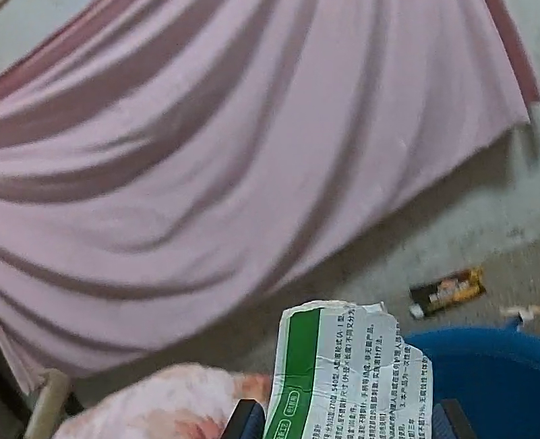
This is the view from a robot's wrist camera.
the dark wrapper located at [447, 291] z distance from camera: 108.2 centimeters.
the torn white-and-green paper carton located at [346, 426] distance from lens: 10.2 centimeters.
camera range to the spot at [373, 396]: 11.0 centimeters.
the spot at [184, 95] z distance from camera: 99.2 centimeters.
